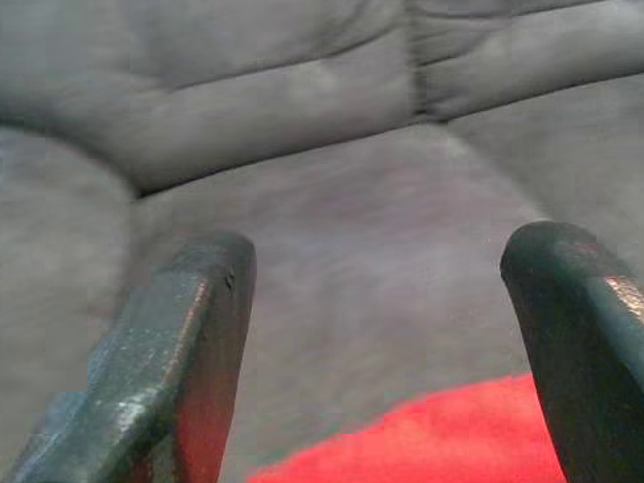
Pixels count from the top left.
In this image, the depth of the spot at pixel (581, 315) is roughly 7 cm.
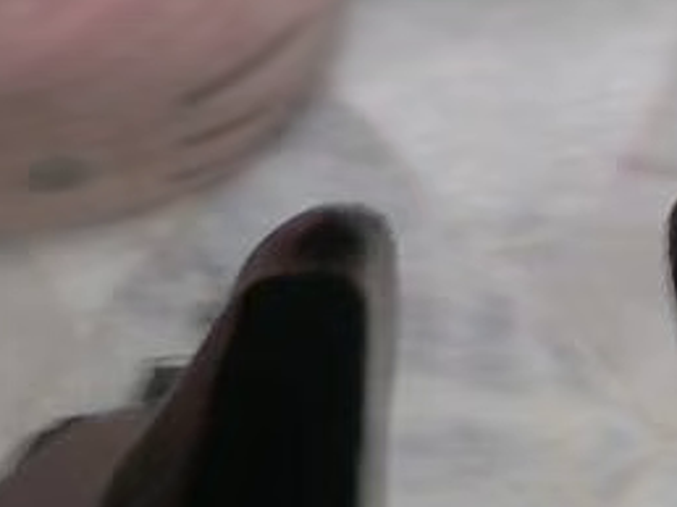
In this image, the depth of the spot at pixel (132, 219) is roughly 63 cm.
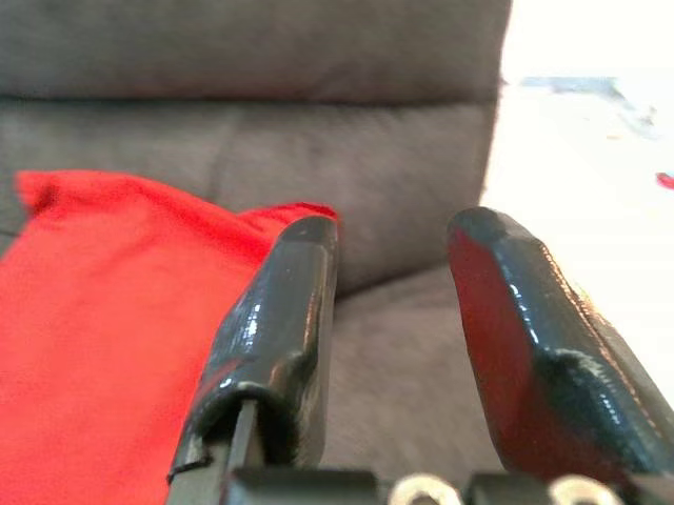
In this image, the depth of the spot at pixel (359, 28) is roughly 39 cm.
